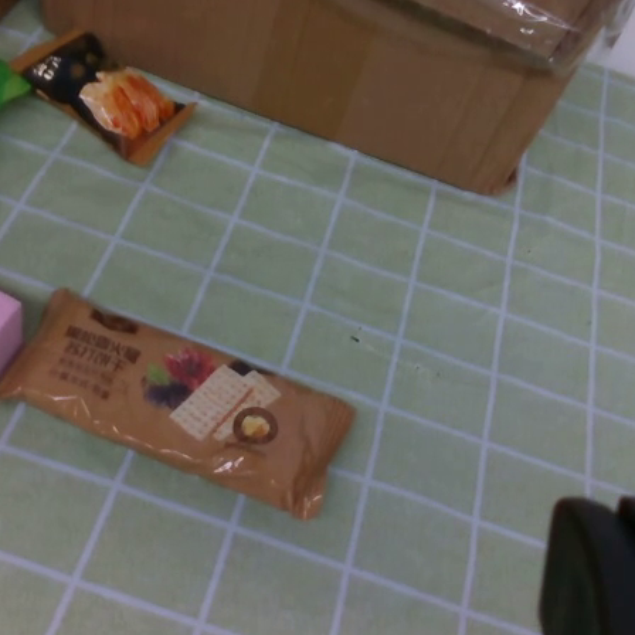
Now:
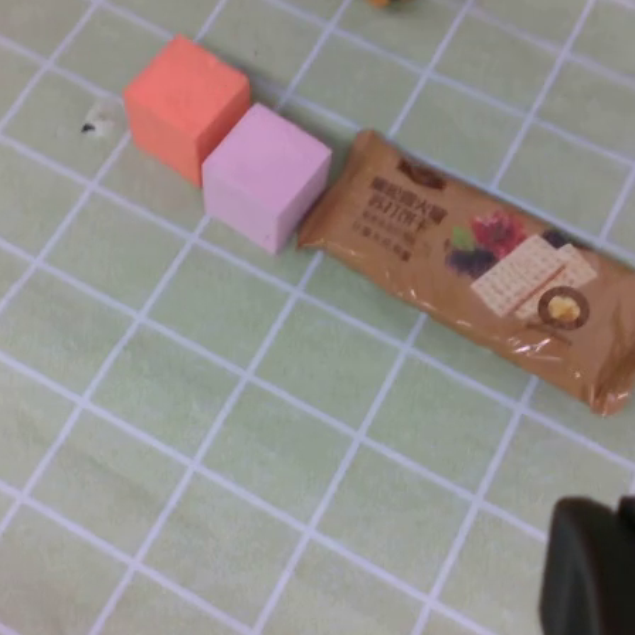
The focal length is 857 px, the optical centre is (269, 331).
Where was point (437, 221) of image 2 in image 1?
[132, 361]
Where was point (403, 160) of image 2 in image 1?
[95, 310]
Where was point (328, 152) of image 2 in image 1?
[17, 304]
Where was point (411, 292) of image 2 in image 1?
[114, 428]
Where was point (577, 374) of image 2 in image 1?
[273, 482]
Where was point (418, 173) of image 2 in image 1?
[111, 320]
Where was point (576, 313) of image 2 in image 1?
[266, 429]
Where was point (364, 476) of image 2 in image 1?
[82, 622]
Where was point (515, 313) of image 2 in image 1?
[213, 436]
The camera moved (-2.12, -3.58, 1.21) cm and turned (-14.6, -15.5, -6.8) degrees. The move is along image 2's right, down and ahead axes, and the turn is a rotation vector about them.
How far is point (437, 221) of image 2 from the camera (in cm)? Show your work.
In image 1: (132, 361)
Lens distortion: small
Without the rotation = (132, 361) rotated by (14.6, 15.5, 6.8) degrees = (376, 136)
Shift in y = 136 - 221 = -85 px
Pixels from centre = 136 - 331 = -195 px
Depth = (focal length × move down - pixels from centre × move ahead) / shift = (857 × (-3.58) - (-195) × 1.21) / (-85) = (-3068.06 - (-235.95)) / (-85) = -2832.11 / (-85) = 33.3 cm
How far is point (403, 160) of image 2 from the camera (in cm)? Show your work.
In image 1: (95, 310)
Lens distortion: small
Without the rotation = (95, 310) rotated by (14.6, 15.5, 6.8) degrees = (345, 79)
Shift in y = 79 - 160 = -81 px
Pixels from centre = 79 - 331 = -252 px
Depth = (focal length × move down - pixels from centre × move ahead) / shift = (857 × (-3.58) - (-252) × 1.21) / (-81) = (-3068.06 - (-304.92)) / (-81) = -2763.14 / (-81) = 34.1 cm
